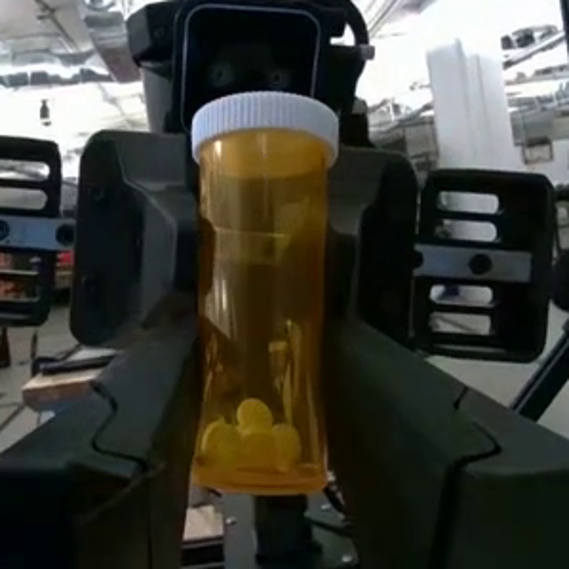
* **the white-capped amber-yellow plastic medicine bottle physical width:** 2 centimeters.
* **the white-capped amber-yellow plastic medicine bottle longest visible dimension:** 6 centimeters.
